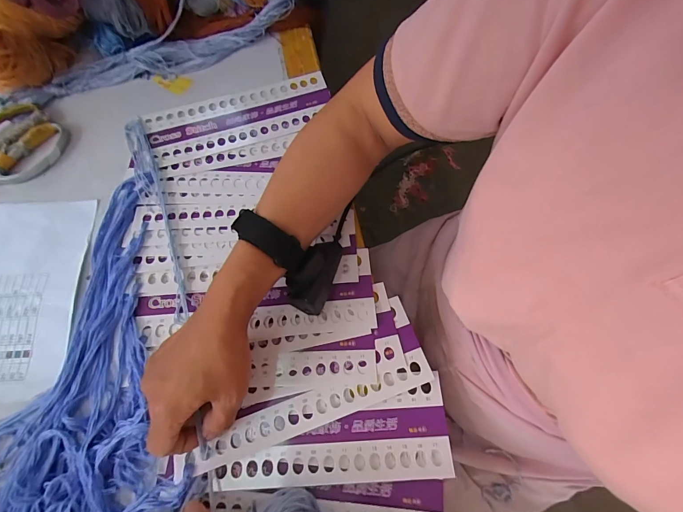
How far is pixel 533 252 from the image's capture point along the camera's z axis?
20.2 cm

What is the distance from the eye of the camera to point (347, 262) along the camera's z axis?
0.367 m

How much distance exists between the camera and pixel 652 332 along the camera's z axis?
0.158m

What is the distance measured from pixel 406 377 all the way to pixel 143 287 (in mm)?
280

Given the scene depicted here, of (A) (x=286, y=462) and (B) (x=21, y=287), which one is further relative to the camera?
(B) (x=21, y=287)

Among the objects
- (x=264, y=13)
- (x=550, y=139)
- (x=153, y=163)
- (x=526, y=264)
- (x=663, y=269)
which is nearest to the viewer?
(x=663, y=269)

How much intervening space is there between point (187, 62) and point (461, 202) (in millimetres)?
936

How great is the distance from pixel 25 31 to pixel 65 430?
0.460 metres

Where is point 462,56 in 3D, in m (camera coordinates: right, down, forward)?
(0.076, -0.125, 0.210)

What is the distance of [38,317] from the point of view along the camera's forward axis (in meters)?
0.355

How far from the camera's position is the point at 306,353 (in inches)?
13.50

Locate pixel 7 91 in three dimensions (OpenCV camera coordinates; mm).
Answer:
(-409, -202, 411)

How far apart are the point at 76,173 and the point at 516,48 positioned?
1.551 ft

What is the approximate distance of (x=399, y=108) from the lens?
0.261 m

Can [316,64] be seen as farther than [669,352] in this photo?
Yes

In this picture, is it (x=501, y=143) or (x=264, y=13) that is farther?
(x=264, y=13)

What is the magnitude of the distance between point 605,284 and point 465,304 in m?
0.112

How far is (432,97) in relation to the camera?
238 millimetres

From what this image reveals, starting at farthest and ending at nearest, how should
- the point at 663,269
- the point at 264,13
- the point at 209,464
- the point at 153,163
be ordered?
the point at 264,13
the point at 153,163
the point at 209,464
the point at 663,269

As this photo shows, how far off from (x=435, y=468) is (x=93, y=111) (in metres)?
0.562

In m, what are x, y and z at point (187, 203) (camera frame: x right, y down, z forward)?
(-0.176, -0.061, 0.392)

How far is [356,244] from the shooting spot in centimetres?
37.7

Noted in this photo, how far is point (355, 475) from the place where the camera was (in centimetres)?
31.0
